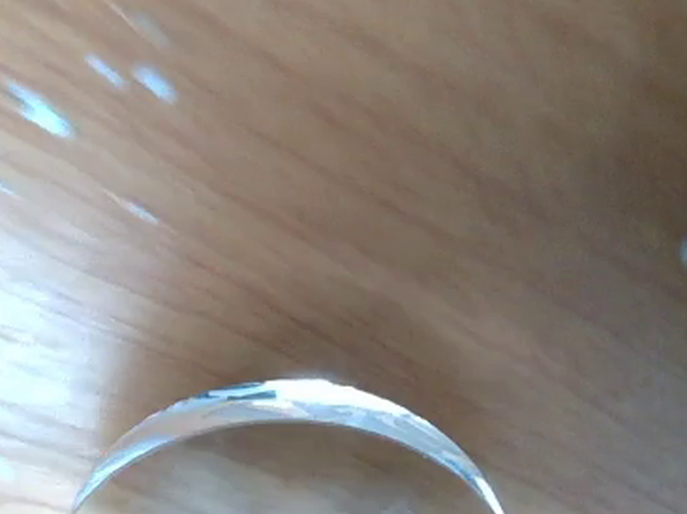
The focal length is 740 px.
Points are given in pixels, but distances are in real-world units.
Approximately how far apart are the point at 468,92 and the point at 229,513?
6.0 centimetres

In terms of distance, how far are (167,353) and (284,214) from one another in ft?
0.086

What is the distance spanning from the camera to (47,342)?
10.3 centimetres

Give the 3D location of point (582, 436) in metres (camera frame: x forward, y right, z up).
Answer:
(0.109, 0.035, -0.026)

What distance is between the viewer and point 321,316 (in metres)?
0.103

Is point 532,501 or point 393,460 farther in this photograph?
point 532,501

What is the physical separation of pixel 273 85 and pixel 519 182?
3.5 centimetres

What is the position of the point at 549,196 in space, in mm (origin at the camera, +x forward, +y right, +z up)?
(101, 27, 8)

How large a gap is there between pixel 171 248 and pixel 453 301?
0.040 meters

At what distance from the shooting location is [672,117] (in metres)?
0.099

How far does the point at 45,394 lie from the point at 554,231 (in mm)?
76

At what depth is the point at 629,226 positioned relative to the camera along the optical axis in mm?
102

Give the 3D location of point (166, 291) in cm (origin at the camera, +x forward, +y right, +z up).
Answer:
(10.2, -2.5, -0.5)

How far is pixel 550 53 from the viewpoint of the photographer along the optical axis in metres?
0.097

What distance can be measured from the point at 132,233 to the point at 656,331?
0.243 ft

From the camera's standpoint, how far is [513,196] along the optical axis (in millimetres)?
101

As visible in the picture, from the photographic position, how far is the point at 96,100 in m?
0.095

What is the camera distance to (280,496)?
8.7cm

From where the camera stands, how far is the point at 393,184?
10.0cm
